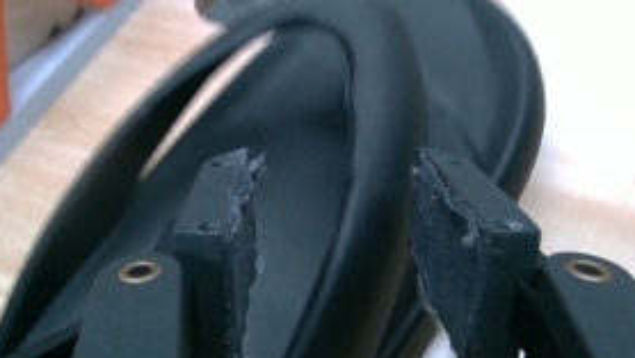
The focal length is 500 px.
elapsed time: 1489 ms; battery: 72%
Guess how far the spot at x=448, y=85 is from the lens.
The camera is 7.5 inches from the spot at x=448, y=85.
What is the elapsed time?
1489 ms
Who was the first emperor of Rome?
Augustus was the first emperor of Rome.
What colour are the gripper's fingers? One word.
Black
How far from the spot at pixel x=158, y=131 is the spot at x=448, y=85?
Best guess: 4.5 inches.
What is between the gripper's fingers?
A dark, curved strap-like loop
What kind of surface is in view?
It is a pale surface with a light wood look.
